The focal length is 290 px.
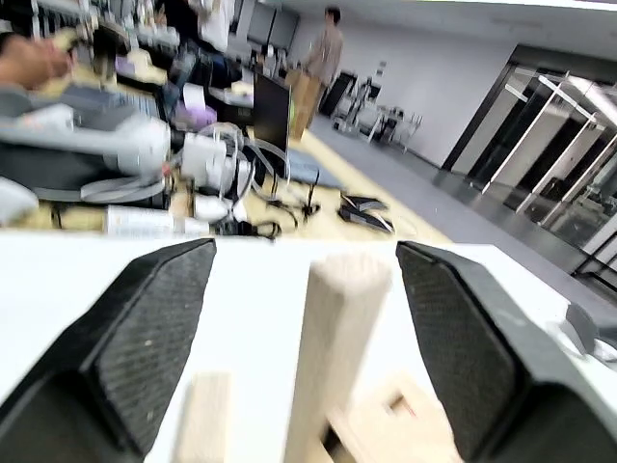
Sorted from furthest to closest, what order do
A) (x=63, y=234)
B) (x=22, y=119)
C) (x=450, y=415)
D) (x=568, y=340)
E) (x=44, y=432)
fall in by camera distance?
(x=568, y=340), (x=22, y=119), (x=63, y=234), (x=450, y=415), (x=44, y=432)

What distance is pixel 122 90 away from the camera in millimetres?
1022

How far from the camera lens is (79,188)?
43.5 cm

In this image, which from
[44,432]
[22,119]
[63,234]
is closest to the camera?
[44,432]

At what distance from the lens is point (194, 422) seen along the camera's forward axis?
0.771 ft

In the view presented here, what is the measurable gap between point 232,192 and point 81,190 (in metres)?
0.231

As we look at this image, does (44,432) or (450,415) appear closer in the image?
(44,432)

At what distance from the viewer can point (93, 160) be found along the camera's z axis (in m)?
0.444

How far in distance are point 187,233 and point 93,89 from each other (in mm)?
815

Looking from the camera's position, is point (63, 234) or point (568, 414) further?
point (63, 234)

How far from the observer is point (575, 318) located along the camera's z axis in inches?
22.78

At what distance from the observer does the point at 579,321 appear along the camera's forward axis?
0.571 meters

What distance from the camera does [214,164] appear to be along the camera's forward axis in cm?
55.7

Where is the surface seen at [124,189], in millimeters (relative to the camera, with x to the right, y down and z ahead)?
(-285, -77, 460)

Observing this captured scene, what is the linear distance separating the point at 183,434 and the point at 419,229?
85.2cm

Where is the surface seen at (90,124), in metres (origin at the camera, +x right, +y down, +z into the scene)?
(-0.317, -0.167, 0.429)

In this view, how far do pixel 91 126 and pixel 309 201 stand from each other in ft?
1.595

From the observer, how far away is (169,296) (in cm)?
6.9

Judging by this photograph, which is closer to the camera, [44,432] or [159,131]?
[44,432]

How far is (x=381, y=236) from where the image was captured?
2.509 feet

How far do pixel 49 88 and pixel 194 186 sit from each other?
654mm

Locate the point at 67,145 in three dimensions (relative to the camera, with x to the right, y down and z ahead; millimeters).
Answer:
(-339, -133, 416)

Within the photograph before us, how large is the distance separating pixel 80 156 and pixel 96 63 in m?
0.853
